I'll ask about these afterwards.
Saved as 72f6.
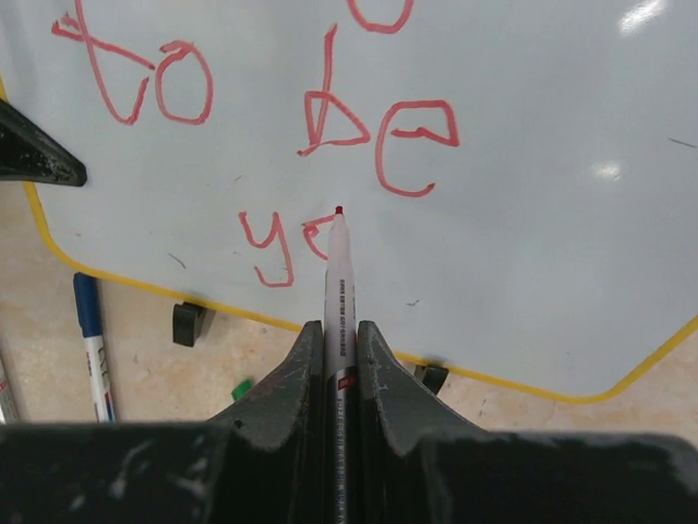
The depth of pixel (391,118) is one hundred eighty-six millimetres.
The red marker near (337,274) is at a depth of one hundred fifty-nine millimetres.
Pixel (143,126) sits two hundred eight millimetres from the camera.
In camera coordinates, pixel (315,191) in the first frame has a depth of two hundred sixteen millimetres.
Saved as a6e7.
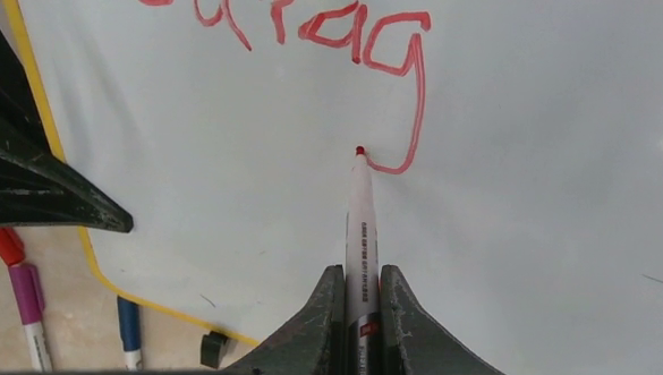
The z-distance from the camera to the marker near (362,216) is one hundred fifty-eight millimetres.
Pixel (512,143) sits one hundred sixty-eight millimetres from the camera.
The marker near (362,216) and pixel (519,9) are seventy-eight millimetres apart.
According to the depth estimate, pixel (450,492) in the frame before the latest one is thirty millimetres from the camera.
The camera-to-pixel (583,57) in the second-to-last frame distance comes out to one hundred fifty-nine millimetres.
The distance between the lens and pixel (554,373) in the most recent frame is two hundred forty-seven millimetres.
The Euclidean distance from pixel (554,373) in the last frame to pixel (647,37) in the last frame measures one hundred eighty-five millimetres.
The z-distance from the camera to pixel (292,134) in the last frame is one hundred ninety-eight millimetres.
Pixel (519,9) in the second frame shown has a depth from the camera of one hundred forty millimetres.
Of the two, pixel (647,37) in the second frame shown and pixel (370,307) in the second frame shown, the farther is pixel (647,37) in the second frame shown.
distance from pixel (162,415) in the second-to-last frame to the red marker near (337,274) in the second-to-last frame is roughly two hundred six millimetres
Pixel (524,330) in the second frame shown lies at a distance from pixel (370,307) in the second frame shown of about one hundred sixty-three millimetres.
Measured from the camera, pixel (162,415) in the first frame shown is three hundred one millimetres away.
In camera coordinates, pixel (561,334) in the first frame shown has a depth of two hundred fifty-one millimetres.
